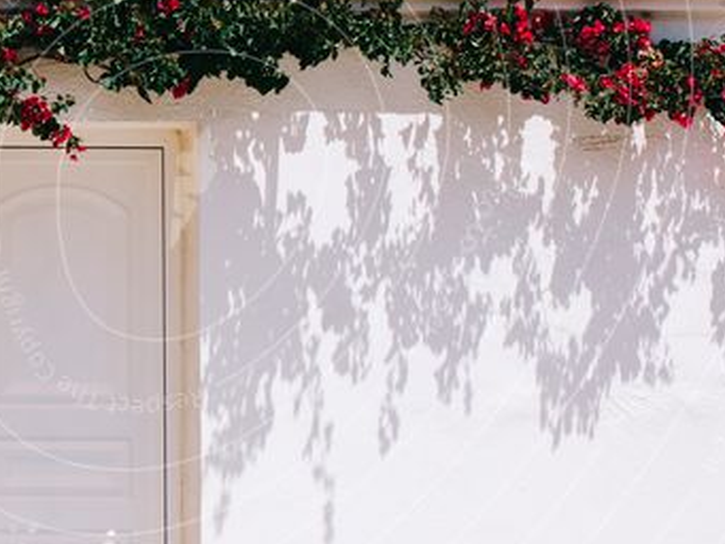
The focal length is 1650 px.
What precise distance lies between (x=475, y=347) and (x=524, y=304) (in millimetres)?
252

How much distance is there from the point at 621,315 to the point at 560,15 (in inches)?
46.5

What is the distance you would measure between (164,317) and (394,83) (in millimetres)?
1324

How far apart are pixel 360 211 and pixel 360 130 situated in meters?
0.31

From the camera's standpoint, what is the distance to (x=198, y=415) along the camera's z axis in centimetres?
629

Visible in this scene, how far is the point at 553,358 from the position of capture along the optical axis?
21.2 feet

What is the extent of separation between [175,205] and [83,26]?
3.20 ft

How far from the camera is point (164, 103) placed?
627 centimetres

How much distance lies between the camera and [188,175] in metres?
6.58

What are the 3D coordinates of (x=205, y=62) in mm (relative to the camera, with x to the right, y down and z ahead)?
(-581, -776, 6063)

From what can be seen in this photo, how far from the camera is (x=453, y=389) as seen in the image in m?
6.41

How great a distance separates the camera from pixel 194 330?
643cm

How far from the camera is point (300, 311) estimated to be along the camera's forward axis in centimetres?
631

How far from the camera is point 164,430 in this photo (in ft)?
21.8

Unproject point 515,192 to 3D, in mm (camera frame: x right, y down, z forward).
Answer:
(586, -308, 6435)

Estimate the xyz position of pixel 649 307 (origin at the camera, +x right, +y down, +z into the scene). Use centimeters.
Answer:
(110, 13, 652)

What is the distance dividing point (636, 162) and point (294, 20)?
148 cm

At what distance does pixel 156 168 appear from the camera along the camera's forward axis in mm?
6658
